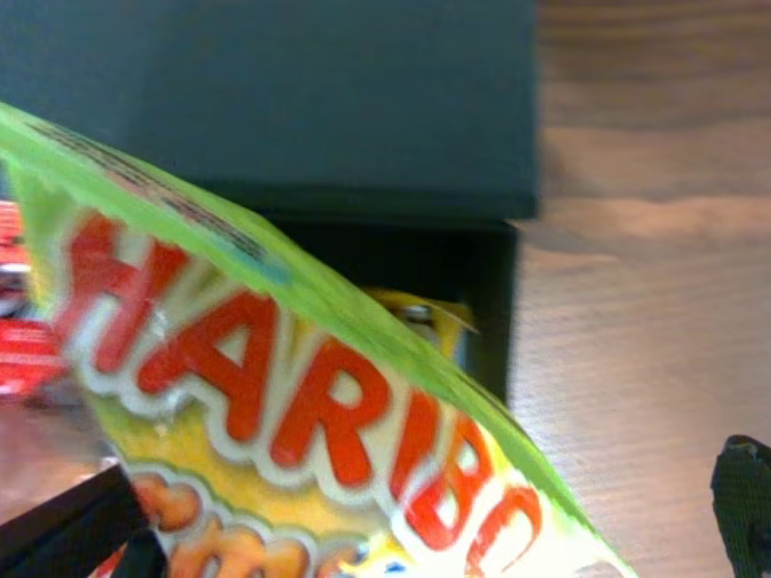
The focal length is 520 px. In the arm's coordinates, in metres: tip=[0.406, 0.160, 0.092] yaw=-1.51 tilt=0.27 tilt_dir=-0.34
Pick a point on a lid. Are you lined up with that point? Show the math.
Lid: pixel (331, 105)
Going straight down, the gripper lands at: (430, 330)
Error right in the image: about -0.024 m
Error up in the image: about 0.069 m
Image right, in the arm's axes = (cos(yaw), sin(yaw)) = (cos(-1.51), sin(-1.51)) = (0.061, -0.998)
Image up, in the arm's axes = (-sin(yaw), cos(yaw)) = (0.998, 0.061)
Move = error right * image right + error up * image up = -0.024 * (0.061, -0.998) + 0.069 * (0.998, 0.061) = (0.067, 0.028) m
Target = tip + move = (0.406, 0.160) + (0.067, 0.028) = (0.473, 0.188) m
Length of the move = sqrt(0.067^2 + 0.028^2) = 0.073 m
Lined up (within 0.02 m)? 0.073 >= 0.02, so no
